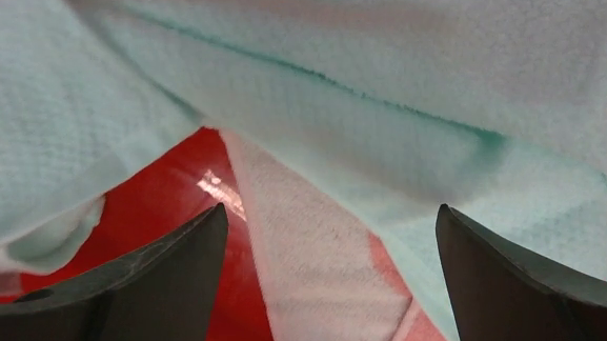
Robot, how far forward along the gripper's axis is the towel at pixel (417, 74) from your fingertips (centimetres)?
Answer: 3.3 centimetres.
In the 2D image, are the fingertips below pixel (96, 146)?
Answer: Yes.
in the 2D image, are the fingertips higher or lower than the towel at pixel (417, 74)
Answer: Lower.
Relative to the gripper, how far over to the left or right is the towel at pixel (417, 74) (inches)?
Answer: 1.2 inches to the right.
